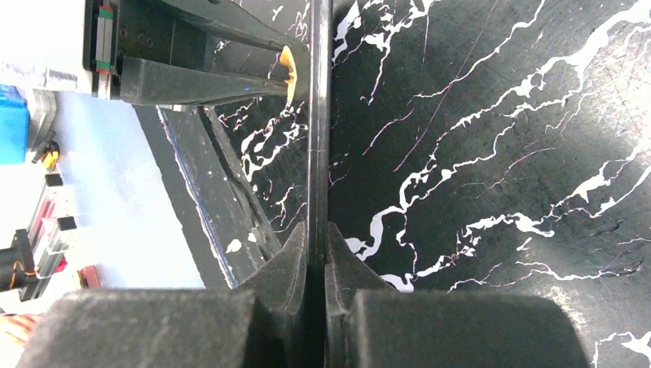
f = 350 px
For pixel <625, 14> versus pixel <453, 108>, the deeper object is pixel <453, 108>.
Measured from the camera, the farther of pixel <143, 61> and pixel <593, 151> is pixel <593, 151>.
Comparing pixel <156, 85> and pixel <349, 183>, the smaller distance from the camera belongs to pixel <156, 85>.
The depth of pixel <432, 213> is 249 mm.
